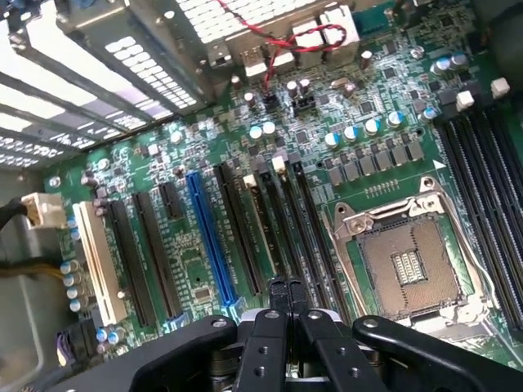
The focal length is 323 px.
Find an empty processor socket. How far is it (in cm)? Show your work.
Position in the image: (408, 262)
Opposite edges: (395, 225), (424, 312)
Apparent span = sqrt((424 - 395)^2 + (312 - 225)^2) = 92 px
Physical span ≈ 5.7 cm
Depth = focal length * physical span / apparent span = 323 * 5.7 / 92 = 20.0 cm
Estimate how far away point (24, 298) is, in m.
0.21
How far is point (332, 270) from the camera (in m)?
0.20
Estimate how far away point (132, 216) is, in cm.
23.0
